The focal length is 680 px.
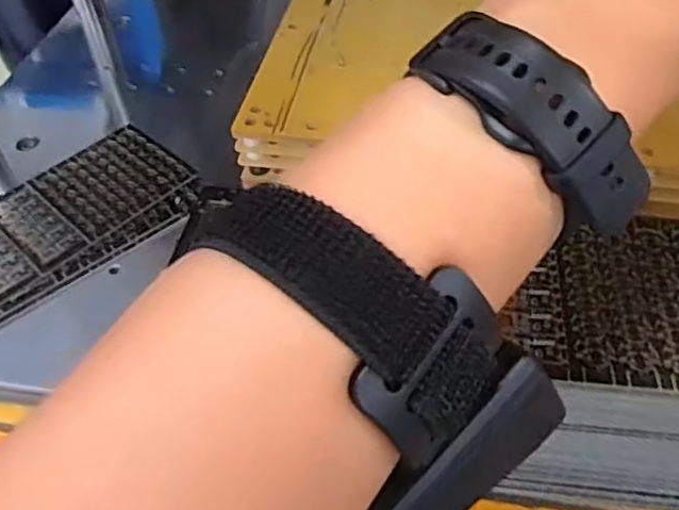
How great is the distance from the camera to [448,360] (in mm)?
143

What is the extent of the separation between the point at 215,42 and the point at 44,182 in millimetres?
208

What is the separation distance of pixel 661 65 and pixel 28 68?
541 millimetres

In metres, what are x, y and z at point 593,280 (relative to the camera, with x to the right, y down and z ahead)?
(0.097, 0.008, 0.262)

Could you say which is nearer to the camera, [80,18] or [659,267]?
[659,267]

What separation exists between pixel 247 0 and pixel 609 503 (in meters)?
0.491

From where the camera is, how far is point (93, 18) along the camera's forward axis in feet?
1.935

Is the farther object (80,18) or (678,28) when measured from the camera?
(80,18)

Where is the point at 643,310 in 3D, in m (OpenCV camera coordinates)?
(0.112, 0.019, 0.251)

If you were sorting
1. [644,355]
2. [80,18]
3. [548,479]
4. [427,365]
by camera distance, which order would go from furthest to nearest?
[80,18] > [548,479] > [644,355] > [427,365]

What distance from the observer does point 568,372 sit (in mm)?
236

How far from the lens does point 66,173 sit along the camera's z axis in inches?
17.53

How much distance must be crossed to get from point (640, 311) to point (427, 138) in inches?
5.52

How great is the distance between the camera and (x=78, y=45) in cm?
59.3

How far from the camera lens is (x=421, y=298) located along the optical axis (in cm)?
13.7

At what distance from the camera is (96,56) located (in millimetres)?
610

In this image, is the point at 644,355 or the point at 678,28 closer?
the point at 678,28

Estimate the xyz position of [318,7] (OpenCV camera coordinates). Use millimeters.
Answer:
(-12, -153, 402)

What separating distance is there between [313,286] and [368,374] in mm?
20

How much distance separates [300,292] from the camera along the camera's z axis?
0.441 feet

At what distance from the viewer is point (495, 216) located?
149 mm

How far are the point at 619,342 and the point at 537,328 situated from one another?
2.8 centimetres

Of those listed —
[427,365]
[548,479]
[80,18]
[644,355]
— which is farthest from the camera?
[80,18]
